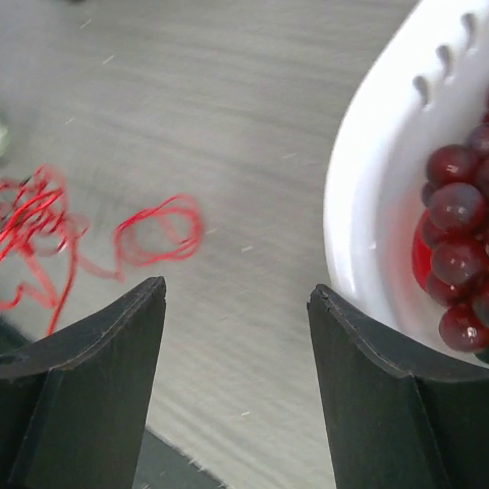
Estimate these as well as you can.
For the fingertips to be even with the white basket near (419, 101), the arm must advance 6.7 cm.
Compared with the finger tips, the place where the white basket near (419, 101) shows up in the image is higher.
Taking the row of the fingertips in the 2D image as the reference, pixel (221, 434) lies below it.
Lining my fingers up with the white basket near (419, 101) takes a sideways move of 7.4 cm right.
